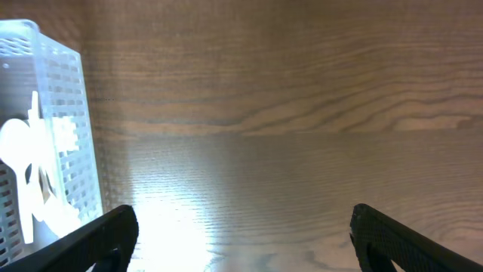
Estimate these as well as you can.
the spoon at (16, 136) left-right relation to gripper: Left
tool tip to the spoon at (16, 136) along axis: 20.5 cm
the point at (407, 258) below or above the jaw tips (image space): Below
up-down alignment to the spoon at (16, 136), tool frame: 5.8 cm down
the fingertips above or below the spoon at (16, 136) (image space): Below
